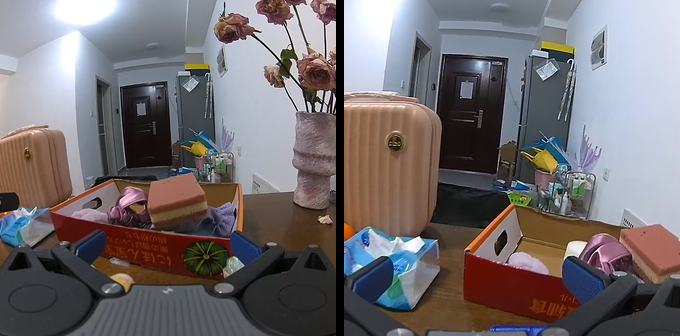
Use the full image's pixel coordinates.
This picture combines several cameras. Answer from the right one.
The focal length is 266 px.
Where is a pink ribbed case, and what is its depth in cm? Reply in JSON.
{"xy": [359, 162], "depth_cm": 38.3}
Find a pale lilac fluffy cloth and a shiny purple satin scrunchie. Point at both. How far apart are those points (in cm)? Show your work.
Pale lilac fluffy cloth: pixel (528, 261), depth: about 30.3 cm
Shiny purple satin scrunchie: pixel (608, 253), depth: about 27.4 cm
Gap in the image plane: about 9.1 cm
Depth gap = 30.3 - 27.4 = 2.9 cm
Distance = sqrt(gap in the image plane^2 + depth gap^2) = sqrt(9.1^2 + 2.9^2) = 9.6 cm
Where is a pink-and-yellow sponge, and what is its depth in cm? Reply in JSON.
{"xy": [657, 253], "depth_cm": 24.6}
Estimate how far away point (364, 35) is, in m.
2.233
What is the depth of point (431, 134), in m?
0.407
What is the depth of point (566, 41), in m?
3.057
